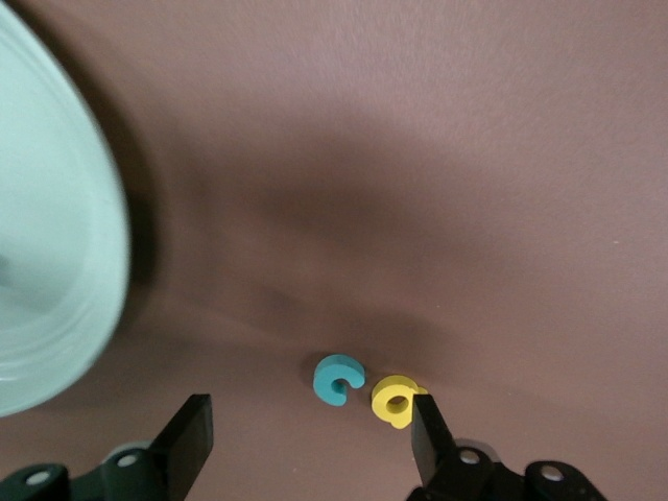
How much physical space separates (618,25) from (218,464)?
0.27 metres

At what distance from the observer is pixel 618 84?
5.92 inches

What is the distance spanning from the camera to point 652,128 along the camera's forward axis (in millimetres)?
156

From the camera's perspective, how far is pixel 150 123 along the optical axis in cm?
15.8

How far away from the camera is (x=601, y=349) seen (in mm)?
194

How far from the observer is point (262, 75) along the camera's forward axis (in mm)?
152

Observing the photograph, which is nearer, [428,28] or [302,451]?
[428,28]

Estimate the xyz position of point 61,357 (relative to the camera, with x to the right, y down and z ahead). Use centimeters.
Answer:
(-12.3, 4.6, 17.8)

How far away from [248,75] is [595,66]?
0.423 ft

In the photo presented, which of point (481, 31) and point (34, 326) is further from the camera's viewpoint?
point (34, 326)

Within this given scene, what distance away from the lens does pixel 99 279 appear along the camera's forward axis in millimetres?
170

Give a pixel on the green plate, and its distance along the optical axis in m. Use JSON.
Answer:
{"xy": [51, 260], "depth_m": 0.175}

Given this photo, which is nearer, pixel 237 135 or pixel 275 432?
pixel 237 135

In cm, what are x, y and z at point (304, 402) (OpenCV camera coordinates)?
(-1.7, 7.6, 20.8)

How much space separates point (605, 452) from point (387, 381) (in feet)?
0.43

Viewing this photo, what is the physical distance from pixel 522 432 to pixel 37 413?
25.8cm

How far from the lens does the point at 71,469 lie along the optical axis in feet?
0.75

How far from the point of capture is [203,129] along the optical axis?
159 mm
